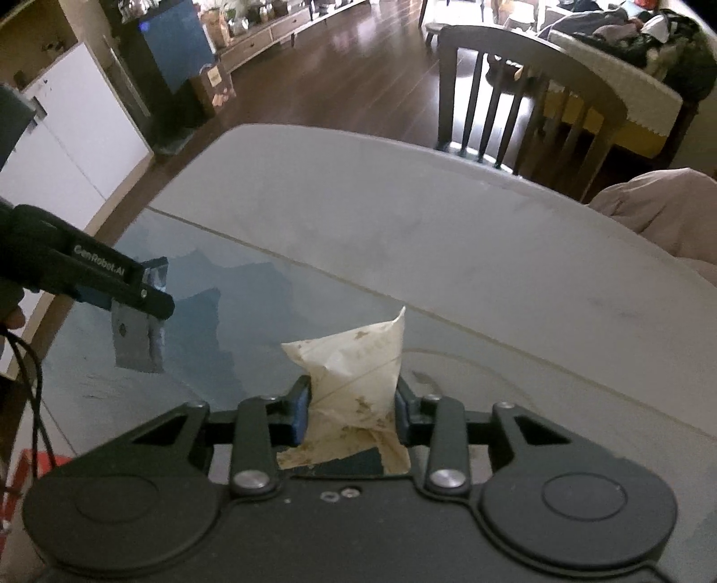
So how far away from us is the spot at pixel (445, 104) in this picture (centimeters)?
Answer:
72.9 centimeters
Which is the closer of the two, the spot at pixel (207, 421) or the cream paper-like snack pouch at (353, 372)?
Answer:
The spot at pixel (207, 421)
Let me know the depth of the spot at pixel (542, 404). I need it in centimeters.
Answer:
22.2 centimeters
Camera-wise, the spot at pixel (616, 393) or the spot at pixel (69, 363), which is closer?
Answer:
The spot at pixel (616, 393)
